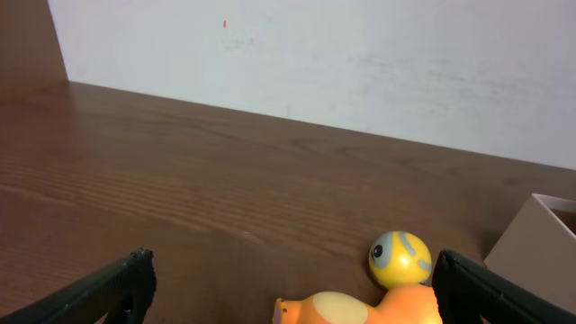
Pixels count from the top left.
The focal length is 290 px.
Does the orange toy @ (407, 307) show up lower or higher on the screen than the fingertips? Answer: lower
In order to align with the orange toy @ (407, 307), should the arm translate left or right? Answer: right
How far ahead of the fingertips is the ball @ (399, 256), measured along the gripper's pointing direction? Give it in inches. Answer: ~5.1 in
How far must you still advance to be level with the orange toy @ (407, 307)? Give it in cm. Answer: ~7.4 cm
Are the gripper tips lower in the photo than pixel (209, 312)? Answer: no
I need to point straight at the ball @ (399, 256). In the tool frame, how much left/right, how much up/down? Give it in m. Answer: right 0.099 m, down 0.120 m
